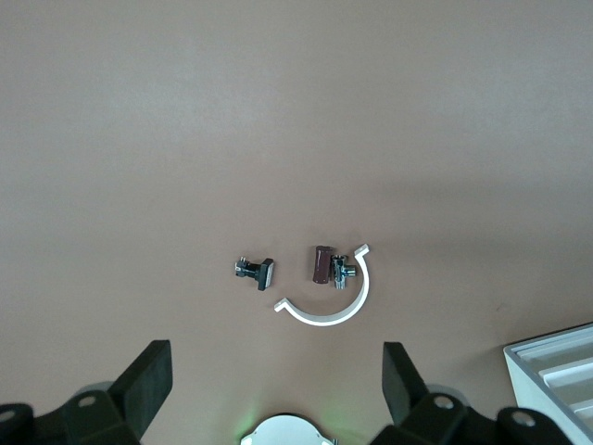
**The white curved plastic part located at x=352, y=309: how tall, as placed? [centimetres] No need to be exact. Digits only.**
2

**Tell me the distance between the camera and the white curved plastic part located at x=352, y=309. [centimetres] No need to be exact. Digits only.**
64

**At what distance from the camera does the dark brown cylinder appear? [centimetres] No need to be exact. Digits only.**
61

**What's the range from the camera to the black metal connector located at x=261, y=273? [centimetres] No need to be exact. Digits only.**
62

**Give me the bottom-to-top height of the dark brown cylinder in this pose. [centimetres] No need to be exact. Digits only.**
3

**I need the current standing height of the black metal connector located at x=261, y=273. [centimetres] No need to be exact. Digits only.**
3

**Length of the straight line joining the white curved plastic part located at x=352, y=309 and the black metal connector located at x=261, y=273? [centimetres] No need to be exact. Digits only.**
17

